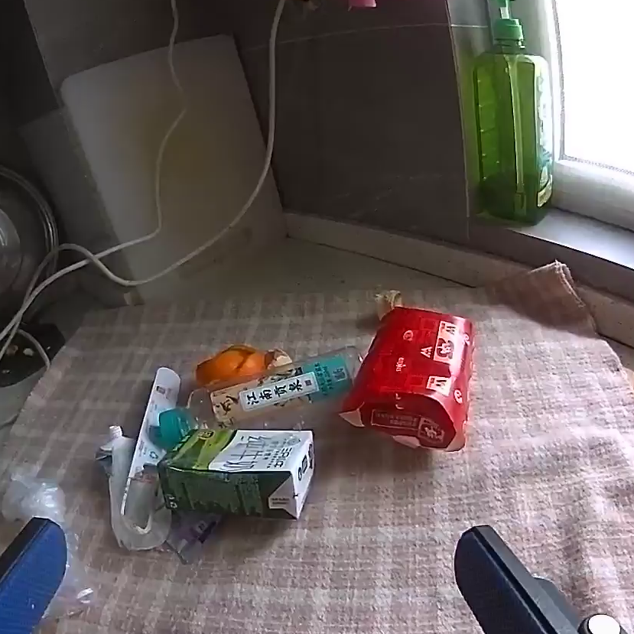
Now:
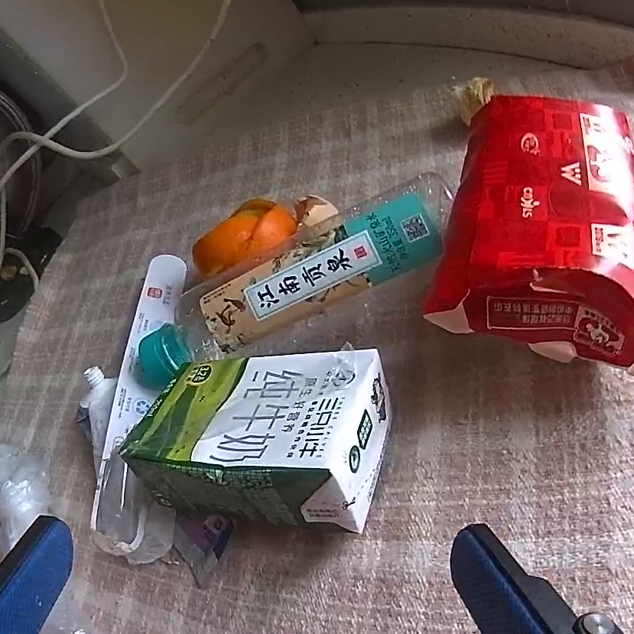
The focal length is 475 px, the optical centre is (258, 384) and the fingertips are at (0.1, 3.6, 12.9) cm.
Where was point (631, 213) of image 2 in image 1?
[454, 372]
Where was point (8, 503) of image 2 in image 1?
[37, 501]
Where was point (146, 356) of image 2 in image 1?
[164, 423]
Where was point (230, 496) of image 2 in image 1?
[228, 491]
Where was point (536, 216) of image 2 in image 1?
[403, 371]
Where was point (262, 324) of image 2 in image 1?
[247, 413]
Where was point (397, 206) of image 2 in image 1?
[330, 361]
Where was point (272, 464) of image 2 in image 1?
[259, 470]
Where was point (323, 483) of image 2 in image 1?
[285, 480]
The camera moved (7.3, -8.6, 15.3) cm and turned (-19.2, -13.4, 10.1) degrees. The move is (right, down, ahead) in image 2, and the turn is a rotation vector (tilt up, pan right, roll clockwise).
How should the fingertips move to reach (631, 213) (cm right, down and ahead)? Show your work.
Match in image 1: (454, 372)
Lens distortion: too large to triangulate
Depth ≈ 12.8 cm
Right of the camera ≈ 14.0 cm
Down from the camera ≈ -6.4 cm
From the fingertips = (right, down, depth) - fingertips = (14.0, -6.4, 12.8) - (0.1, 3.6, 12.9) = (13.9, -10.0, -0.1) cm
Between the fingers? no
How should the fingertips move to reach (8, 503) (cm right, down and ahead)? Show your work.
Match in image 1: (37, 501)
Lens distortion: significant, but it mostly cancels in the depth
With the camera's turn undone = (37, 501) rotated by (19.2, 13.4, -10.1) degrees = (174, 361)
Parallax in x = 174 - 8 = 166 px
Pixels from centre = 174 - 258 = -84 px
Depth = (focal length · move right - pixels from centre · move ahead) / parallax = (475 · 7.3 - (-84) · 15.3) / 166 = (3467.5 - (-1285.2)) / 166 = 4752.7 / 166 = 28.6 cm
Right of the camera ≈ -17.1 cm
Down from the camera ≈ 8.2 cm
From the fingertips = (right, down, depth) - fingertips = (-17.1, 8.2, 28.6) - (0.1, 3.6, 12.9) = (-17.2, 4.6, 15.7) cm
Between the fingers? no
